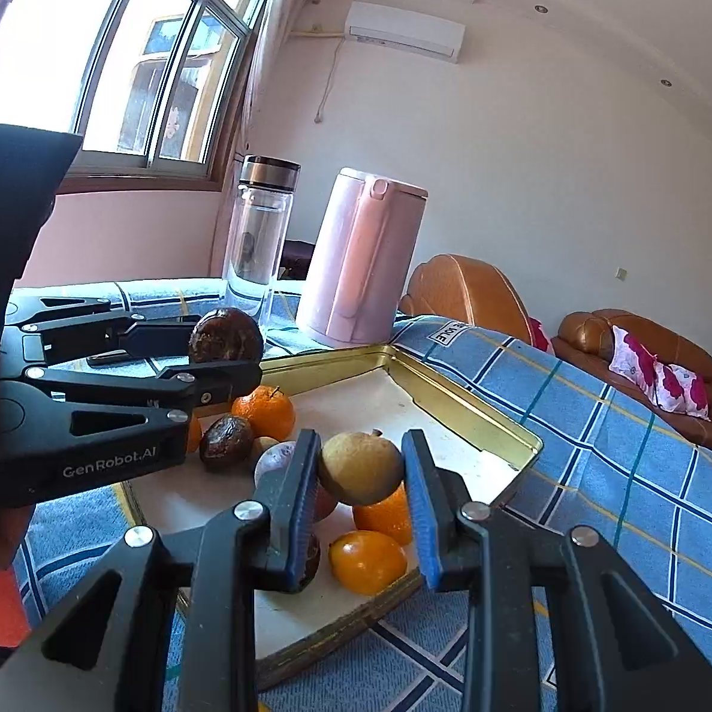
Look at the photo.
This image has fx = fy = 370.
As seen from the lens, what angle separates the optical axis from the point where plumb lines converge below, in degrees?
64°
